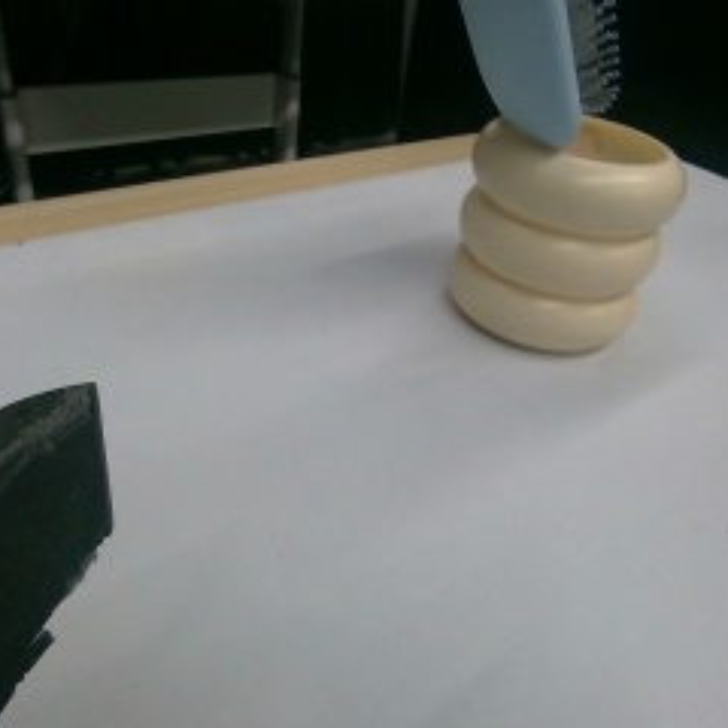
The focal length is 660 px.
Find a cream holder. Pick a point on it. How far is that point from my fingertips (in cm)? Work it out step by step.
Where the fingertips would meet: at (426, 407), depth ≈ 11.4 cm
Cream holder: at (565, 213), depth ≈ 29.2 cm
Forward = object depth - fingertip depth = 29.2 - 11.4 = 17.8 cm
Right of the fingertips ≈ 7.7 cm
Down from the fingertips ≈ -7.4 cm
Straight-line distance = √(forward² + right² + down²) = √(17.8² + 7.7² + (-7.4)²) = 20.8 cm
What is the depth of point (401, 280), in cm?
38.3
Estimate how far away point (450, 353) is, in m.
0.330
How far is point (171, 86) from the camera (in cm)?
165.5
